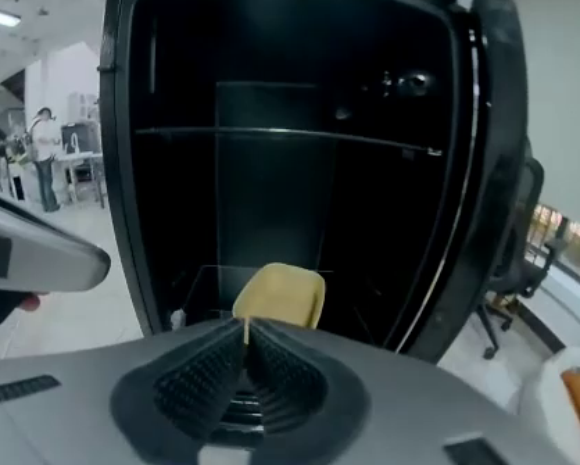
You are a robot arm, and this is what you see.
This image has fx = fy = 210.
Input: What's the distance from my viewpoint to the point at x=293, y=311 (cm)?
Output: Approx. 35.2 cm
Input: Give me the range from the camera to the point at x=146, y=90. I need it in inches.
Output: Approx. 5.9 in
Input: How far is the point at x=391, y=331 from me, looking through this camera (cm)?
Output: Approx. 27.8 cm
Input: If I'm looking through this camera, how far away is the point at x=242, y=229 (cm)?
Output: Approx. 51.5 cm
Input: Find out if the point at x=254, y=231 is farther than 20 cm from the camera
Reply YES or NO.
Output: YES
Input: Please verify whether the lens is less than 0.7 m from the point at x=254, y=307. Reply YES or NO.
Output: YES
